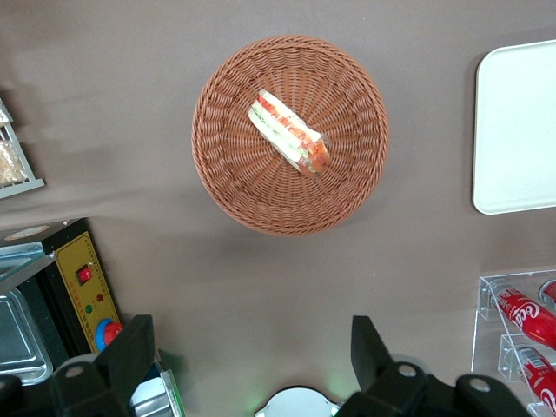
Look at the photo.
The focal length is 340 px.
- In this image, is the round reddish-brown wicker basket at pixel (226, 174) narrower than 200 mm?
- Nope
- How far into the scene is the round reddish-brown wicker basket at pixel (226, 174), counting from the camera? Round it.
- Roughly 55 cm
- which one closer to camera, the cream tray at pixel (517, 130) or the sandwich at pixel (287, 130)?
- The sandwich
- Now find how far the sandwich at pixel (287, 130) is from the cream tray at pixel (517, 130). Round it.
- Roughly 39 cm
